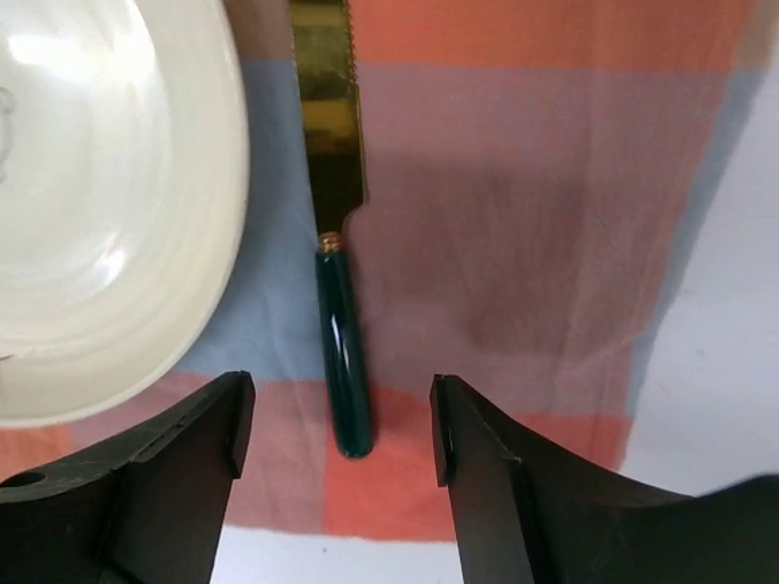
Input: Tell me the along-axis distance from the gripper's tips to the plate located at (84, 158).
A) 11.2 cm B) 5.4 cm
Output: B
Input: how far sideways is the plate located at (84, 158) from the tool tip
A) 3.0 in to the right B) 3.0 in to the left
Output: B
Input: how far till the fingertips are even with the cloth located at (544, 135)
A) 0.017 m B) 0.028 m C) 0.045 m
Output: C
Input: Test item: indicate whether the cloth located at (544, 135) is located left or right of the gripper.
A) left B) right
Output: B
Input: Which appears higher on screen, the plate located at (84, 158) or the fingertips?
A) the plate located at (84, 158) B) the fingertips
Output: A
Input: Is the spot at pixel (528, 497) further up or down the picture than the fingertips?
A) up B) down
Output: B
